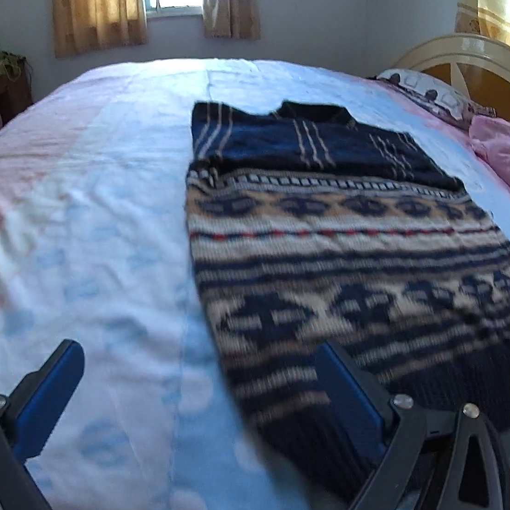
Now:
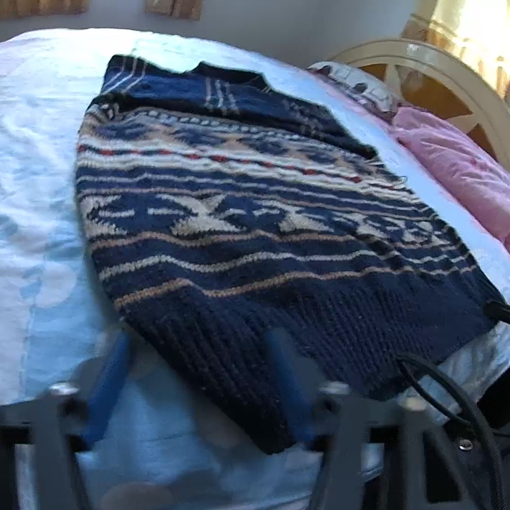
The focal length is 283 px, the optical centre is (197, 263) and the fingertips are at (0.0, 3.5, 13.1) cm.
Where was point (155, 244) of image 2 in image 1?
[283, 359]
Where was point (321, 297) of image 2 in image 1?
[418, 386]
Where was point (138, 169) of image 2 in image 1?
[254, 258]
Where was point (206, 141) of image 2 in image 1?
[311, 210]
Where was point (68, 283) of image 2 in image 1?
[206, 391]
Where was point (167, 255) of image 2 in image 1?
[292, 367]
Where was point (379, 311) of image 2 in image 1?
[463, 388]
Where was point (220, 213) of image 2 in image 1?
[337, 306]
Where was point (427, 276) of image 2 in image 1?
out of view
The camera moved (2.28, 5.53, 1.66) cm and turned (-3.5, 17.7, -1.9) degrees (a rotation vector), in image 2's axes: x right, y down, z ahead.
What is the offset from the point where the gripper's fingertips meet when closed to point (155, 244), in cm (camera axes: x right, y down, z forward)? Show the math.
Same point in image 1: (283, 359)
Lens distortion: small
Without the rotation = (283, 359) rotated by (3.5, -17.7, 1.9) degrees = (190, 338)
Parallax in y = 338 − 244 = 94 px
Pixels from centre = 338 − 263 = 75 px
Depth = (focal length × move down − pixels from centre × move ahead) ÷ parallax = (283 × 5.53 − 75 × 1.66) ÷ 94 = (1564.99 − 124.5) ÷ 94 = 1440.49 ÷ 94 = 15.3 cm
Right of the camera = (x − centre x) × depth ÷ focal length = (155 − 197) × 15.3 ÷ 283 = -2.3 cm
Down from the camera = (y − centre y) × depth ÷ focal length = (244 − 263) × 15.3 ÷ 283 = -1.0 cm
From the fingertips = (right, down, depth) − fingertips = (-2.3, -1.0, 15.3) − (0.0, 3.5, 13.1) = (-2.3, -4.5, 2.2) cm
Would the fingertips close on that exact spot? no
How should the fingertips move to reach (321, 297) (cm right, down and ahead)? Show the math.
Same point in image 1: (418, 386)
Lens distortion: too large to triangulate
Depth by eye ≈ 14.9 cm
Right of the camera ≈ 7.1 cm
Down from the camera ≈ 2.0 cm
From the fingertips = (right, down, depth) − fingertips = (7.1, 2.0, 14.9) − (0.0, 3.5, 13.1) = (7.1, -1.5, 1.8) cm
Would the fingertips close on that exact spot? no
